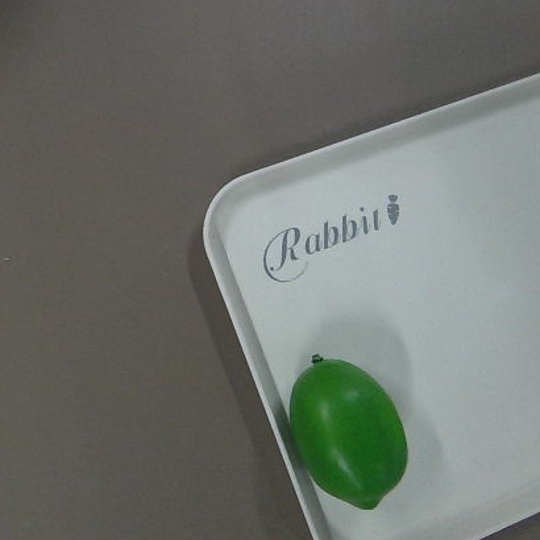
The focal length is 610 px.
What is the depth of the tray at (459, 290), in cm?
33.3
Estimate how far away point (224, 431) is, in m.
0.32
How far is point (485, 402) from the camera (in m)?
0.34
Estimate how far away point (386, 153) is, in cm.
35.5
